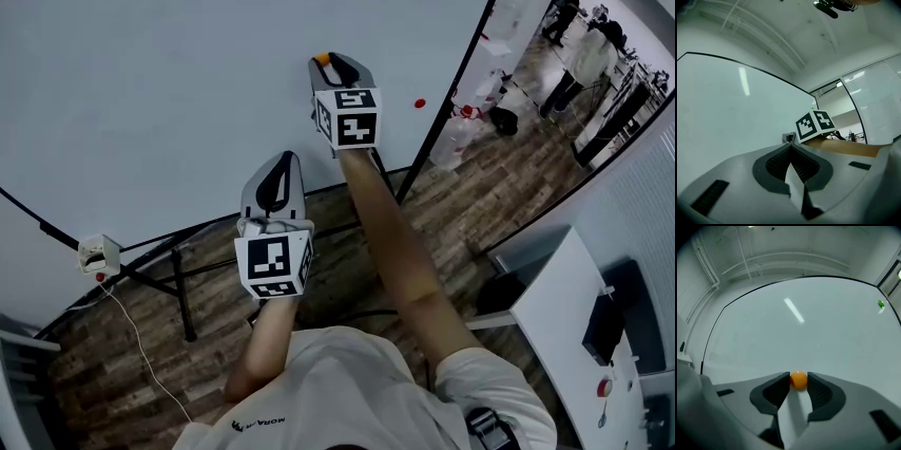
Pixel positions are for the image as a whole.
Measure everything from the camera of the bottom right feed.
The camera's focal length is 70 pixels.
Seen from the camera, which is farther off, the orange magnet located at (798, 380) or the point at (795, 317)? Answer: the point at (795, 317)
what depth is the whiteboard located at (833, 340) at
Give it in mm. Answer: 107 millimetres
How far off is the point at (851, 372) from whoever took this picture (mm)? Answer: 75 millimetres
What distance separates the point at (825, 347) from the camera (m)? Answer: 0.107 metres
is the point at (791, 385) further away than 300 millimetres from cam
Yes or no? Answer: no
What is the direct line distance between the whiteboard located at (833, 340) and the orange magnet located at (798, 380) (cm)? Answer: 9.8 centimetres
